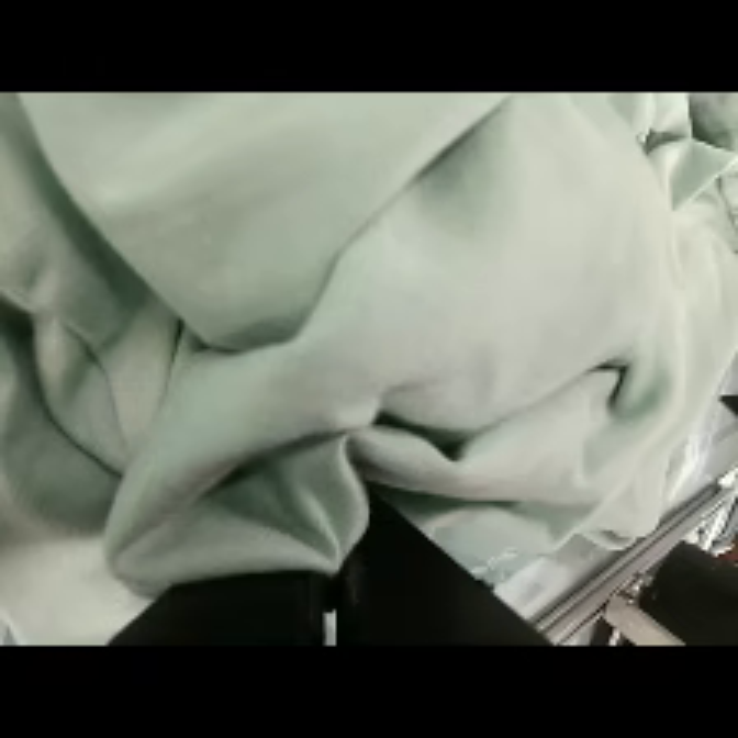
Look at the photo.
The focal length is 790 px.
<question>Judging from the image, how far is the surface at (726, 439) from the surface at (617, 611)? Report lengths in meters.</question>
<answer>0.204 m</answer>
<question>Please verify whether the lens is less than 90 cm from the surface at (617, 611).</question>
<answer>Yes</answer>
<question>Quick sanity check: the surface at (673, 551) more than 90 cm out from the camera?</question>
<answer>No</answer>
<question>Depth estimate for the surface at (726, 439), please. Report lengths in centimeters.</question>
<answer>66.0 cm</answer>
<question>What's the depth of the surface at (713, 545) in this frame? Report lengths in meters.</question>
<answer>0.815 m</answer>
